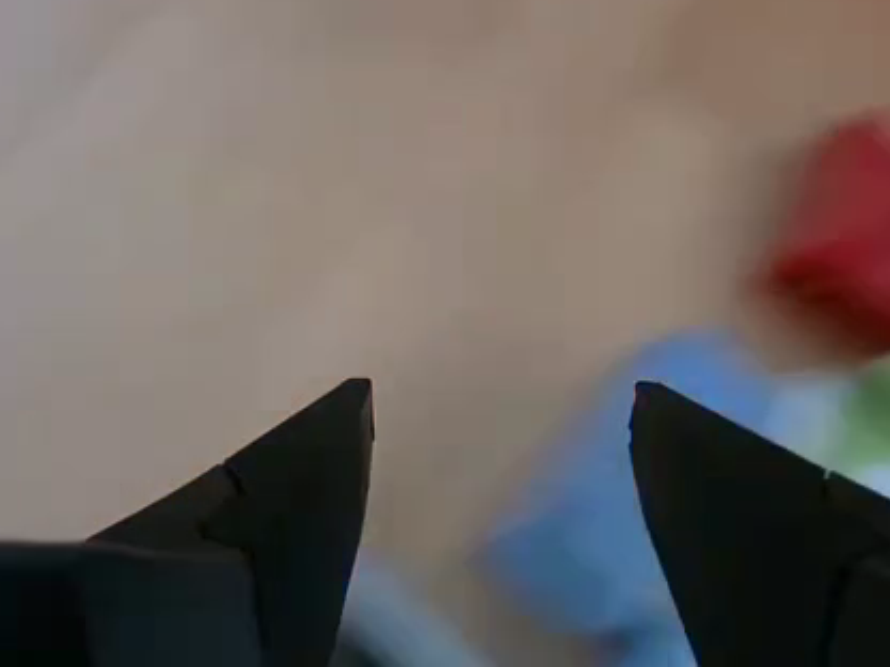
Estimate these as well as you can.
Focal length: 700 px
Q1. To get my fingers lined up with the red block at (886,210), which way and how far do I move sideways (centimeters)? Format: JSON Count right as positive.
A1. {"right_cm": 11.3}

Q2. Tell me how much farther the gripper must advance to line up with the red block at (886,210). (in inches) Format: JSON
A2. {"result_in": 3.5}

